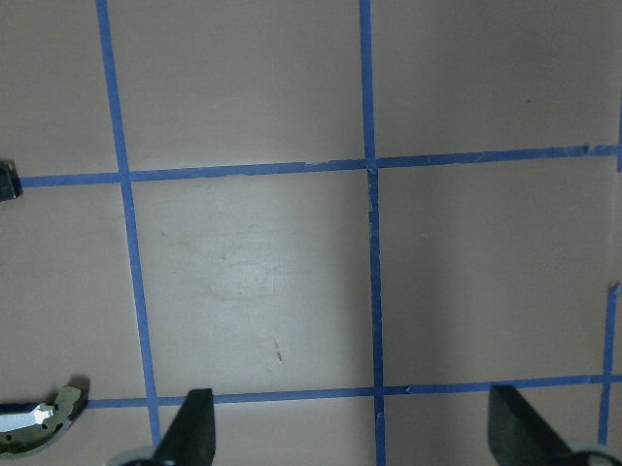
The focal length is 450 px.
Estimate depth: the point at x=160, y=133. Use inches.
17.0 in.
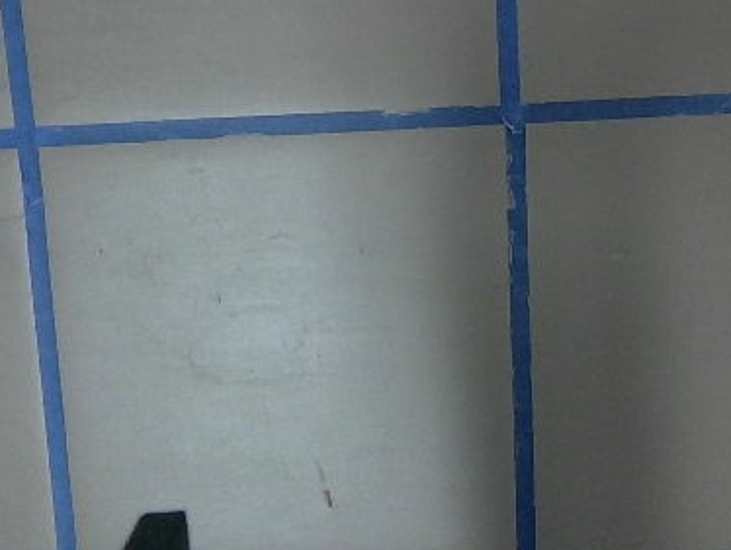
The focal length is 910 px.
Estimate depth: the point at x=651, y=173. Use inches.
17.5 in.
